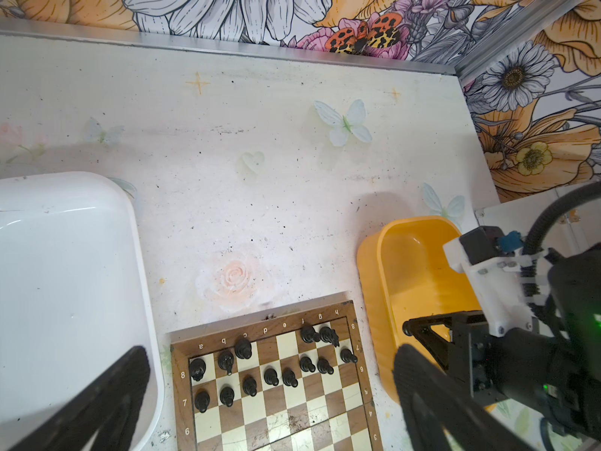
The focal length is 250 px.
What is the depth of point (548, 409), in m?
0.19
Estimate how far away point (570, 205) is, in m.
0.18
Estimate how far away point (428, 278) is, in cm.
41.8
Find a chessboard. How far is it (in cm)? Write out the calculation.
Location: (253, 400)
Opposite edges: (175, 406), (367, 374)
Apparent size = sqrt((367 - 175)^2 + (406 - 374)^2) = 195 px
Physical size: about 23.8 cm
Distance from the camera = focal length * physical size / apparent size = 250 * 23.8 / 195 = 30.5 cm
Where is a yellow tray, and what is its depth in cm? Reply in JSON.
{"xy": [411, 284], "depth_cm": 40.5}
